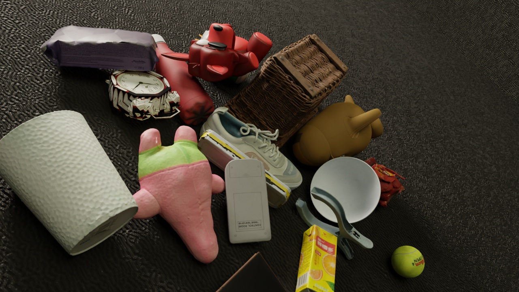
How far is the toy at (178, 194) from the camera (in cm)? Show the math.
Edges: (148, 129), (209, 262)
Real span across the line of sight ≈ 24.3 cm
Apparent span = sqrt((209 - 148)^2 + (262 - 129)^2) = 146 px
Focal length ≈ 370 px
Distance = focal length * real span / apparent span = 370 * 24.3 / 146 = 61.6 cm
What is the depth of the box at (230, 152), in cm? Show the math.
Edges: (200, 136), (286, 201)
Real span across the line of sight ≈ 21.1 cm
Apparent span = sqrt((286 - 200)^2 + (201 - 136)^2) = 108 px
Distance = focal length * real span / apparent span = 370 * 21.1 / 108 = 72.3 cm
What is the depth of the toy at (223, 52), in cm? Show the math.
Edges: (161, 55), (271, 42)
Real span across the line of sight ≈ 23.4 cm
Apparent span = sqrt((271 - 161)^2 + (55 - 42)^2) = 111 px
Distance = focal length * real span / apparent span = 370 * 23.4 / 111 = 78.0 cm
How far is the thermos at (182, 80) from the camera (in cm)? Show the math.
Edges: (151, 35), (207, 118)
Real span across the line of sight ≈ 21.6 cm
Apparent span = sqrt((207 - 151)^2 + (118 - 35)^2) = 100 px
Distance = focal length * real span / apparent span = 370 * 21.6 / 100 = 79.9 cm
